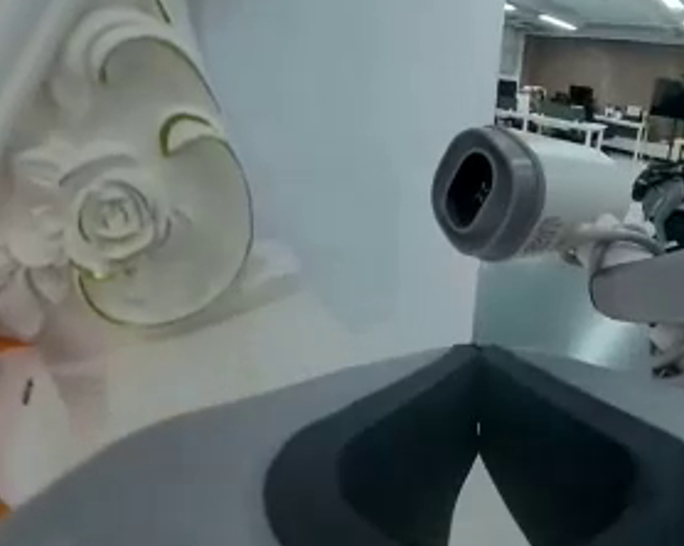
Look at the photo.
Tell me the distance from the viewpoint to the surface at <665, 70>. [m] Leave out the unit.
3.284
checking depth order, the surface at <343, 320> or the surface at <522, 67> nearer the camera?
surface at <343, 320>
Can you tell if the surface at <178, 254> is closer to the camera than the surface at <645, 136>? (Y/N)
Y
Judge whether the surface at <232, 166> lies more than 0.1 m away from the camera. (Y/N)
Y
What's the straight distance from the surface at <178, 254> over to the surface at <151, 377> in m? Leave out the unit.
0.105
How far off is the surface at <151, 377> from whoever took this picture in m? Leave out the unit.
0.293
